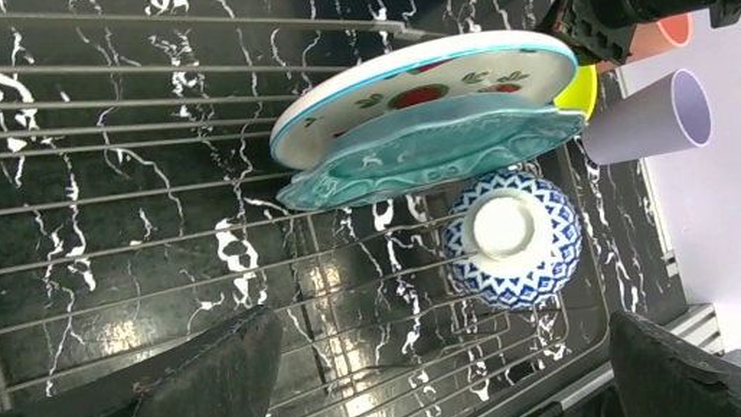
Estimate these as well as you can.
**Question:** Does the blue-white patterned bowl near column 512, row 248 measure over 7 cm across? Yes or no?
**Answer:** yes

**Question:** Does the blue-white patterned bowl near column 512, row 248 need to move down or up in the image so that it reaches the white plate near column 531, row 64?
**Answer:** up

**Question:** In the photo, compared with the yellow-green bowl near column 578, row 95, is the blue-white patterned bowl near column 512, row 248 down or up?
**Answer:** down

**Question:** Tell me whether the yellow-green bowl near column 578, row 95 has to head closer to the camera or farther from the camera to reach the blue-white patterned bowl near column 512, row 248.
**Answer:** closer

